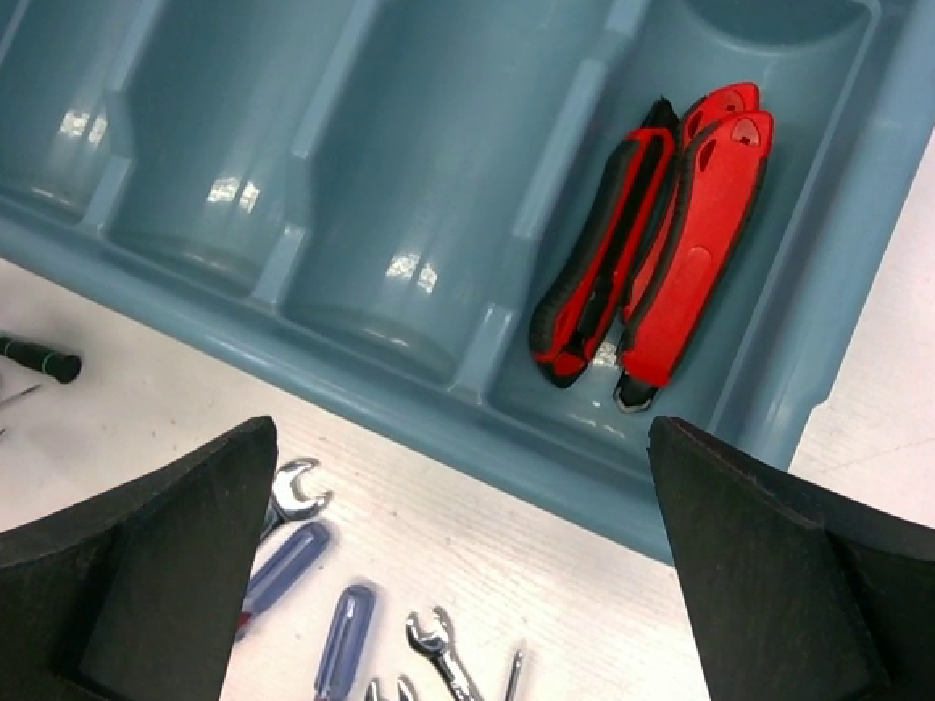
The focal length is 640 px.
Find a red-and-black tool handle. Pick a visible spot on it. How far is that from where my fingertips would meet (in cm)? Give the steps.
Where the fingertips would meet: pixel (458, 432), depth ~ 14.9 cm
Red-and-black tool handle: pixel (573, 319), depth ~ 31.9 cm
Forward = object depth - fingertip depth = 31.9 - 14.9 = 17.0 cm
Right of the fingertips ~ 5.5 cm
Down from the fingertips ~ -3.0 cm
Total distance = sqrt(forward**2 + right**2 + down**2) = sqrt(17.0**2 + 5.5**2 + (-3.0)**2) = 18.1 cm
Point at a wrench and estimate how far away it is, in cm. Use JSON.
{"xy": [436, 647], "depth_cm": 34.9}
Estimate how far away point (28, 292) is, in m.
0.428
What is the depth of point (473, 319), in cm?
35.0
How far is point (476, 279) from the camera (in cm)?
35.6
